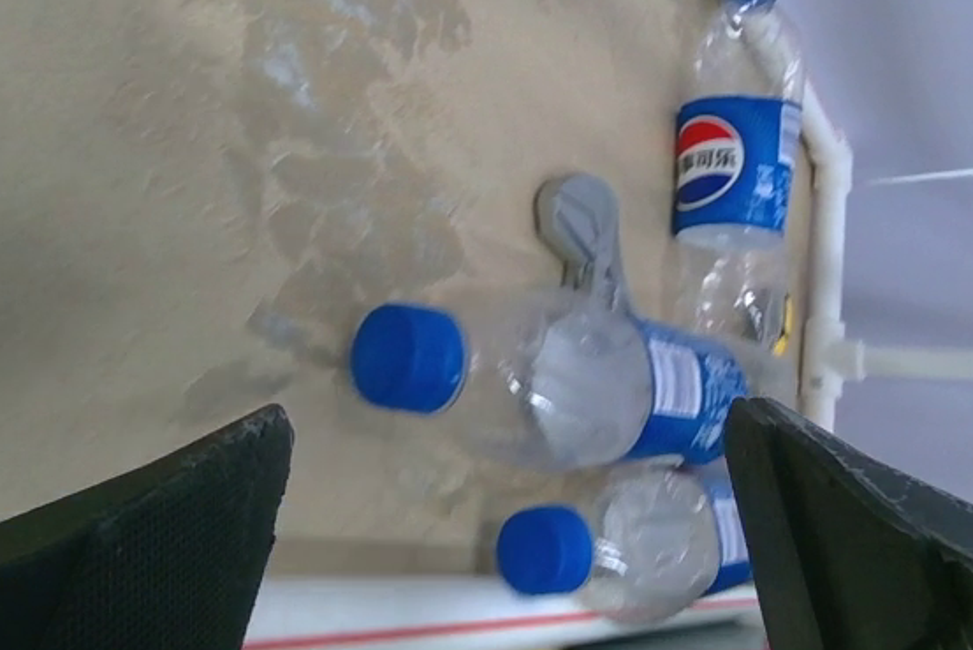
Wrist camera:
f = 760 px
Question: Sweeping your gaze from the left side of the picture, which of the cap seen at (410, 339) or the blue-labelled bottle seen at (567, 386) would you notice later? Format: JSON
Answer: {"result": "the blue-labelled bottle"}

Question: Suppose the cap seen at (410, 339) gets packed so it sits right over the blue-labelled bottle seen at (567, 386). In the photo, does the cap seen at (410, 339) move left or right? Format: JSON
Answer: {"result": "right"}

